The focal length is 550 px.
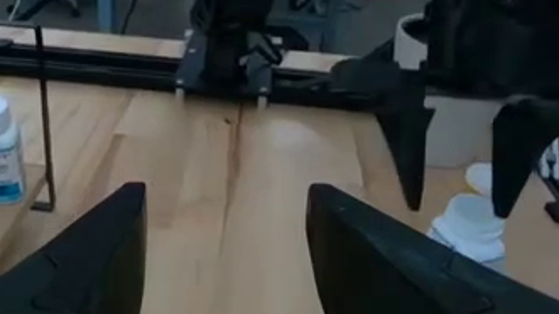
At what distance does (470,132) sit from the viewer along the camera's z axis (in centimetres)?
62.1

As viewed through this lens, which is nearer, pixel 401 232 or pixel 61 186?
pixel 401 232

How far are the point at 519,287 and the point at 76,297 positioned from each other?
53 mm

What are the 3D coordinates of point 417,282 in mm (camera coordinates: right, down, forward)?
(17, 15, 73)

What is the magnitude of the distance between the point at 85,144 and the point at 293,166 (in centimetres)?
23.3

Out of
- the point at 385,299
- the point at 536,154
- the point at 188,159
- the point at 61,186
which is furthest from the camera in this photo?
the point at 188,159

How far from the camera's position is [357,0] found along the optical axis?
3.89 meters

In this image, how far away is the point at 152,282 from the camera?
1.455 ft

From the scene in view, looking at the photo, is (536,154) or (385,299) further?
(536,154)

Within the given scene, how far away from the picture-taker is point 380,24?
351.9cm

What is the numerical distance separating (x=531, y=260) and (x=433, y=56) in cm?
24.8

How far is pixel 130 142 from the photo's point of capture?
1.997 ft

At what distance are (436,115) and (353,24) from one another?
297.9 centimetres

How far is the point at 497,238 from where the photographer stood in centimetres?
43.7

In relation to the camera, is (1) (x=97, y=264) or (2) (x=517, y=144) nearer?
(1) (x=97, y=264)

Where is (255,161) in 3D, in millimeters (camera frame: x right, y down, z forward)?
(-29, 4, 612)

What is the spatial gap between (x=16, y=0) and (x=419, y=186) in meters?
3.43

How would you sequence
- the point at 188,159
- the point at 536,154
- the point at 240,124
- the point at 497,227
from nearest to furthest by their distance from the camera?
the point at 536,154, the point at 497,227, the point at 188,159, the point at 240,124

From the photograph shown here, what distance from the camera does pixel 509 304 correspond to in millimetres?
68

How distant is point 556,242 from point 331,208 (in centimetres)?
53.0

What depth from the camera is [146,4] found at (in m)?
3.36

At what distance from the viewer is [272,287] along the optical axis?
46.0cm

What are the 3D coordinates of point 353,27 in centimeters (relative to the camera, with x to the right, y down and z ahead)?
(43.7, -79.1, 340.7)
